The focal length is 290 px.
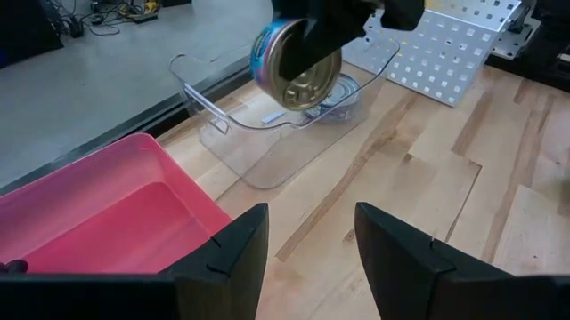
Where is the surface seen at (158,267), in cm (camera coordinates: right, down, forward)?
(-12.4, 10.0, 27.5)

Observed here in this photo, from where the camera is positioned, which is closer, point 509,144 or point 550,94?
point 509,144

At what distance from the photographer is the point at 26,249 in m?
0.274

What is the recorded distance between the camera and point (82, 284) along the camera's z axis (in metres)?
0.034

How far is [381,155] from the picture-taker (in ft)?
1.251

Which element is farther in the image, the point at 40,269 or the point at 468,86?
the point at 468,86

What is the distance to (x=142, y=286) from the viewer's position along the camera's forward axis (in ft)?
0.112

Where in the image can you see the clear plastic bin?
[266,133]

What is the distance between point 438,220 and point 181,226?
0.922 ft

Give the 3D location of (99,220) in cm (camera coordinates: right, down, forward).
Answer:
(-20.0, 6.1, 30.4)

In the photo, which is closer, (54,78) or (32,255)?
(32,255)

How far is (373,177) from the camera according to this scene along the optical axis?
0.356m

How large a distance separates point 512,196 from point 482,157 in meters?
0.062

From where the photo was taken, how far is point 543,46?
49.2cm

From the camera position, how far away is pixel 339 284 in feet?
0.885

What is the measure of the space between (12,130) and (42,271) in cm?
186.3

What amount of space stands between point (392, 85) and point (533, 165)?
22.9 cm

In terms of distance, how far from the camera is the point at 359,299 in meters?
0.262
